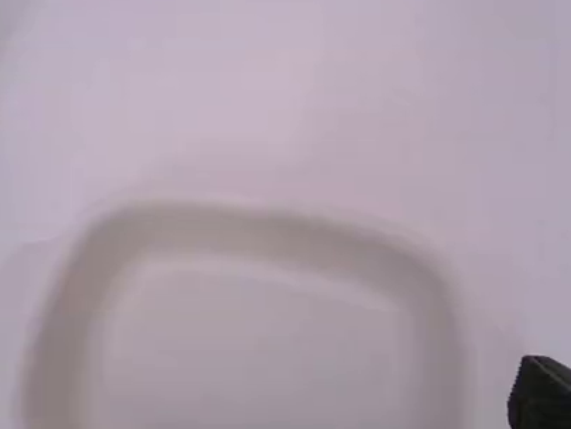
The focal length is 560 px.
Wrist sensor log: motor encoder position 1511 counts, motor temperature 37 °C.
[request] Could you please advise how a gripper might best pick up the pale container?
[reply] Grip it gently by its rim and keep it level while lifting.
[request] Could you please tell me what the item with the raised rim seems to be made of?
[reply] It looks like smooth plastic or a similar material, though the blur makes it hard to be certain.
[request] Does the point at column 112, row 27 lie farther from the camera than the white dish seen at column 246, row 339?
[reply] yes
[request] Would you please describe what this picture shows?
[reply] A blurry close-up shows a pale, shallow container with rounded corners on a whitish surface, with part of a dark object at the lower right edge.
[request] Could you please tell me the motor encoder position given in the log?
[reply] 1511 counts.
